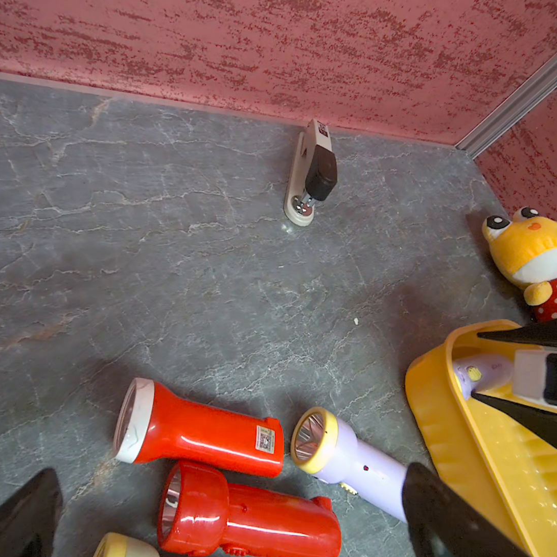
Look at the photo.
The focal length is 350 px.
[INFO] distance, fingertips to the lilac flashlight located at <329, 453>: 18 centimeters.
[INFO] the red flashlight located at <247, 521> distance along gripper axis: 7 centimeters.
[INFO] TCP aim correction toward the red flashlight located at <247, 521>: Right 1 centimeter; down 13 centimeters.
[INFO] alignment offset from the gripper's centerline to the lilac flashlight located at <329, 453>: It's 7 centimeters to the right and 12 centimeters down in the gripper's frame.
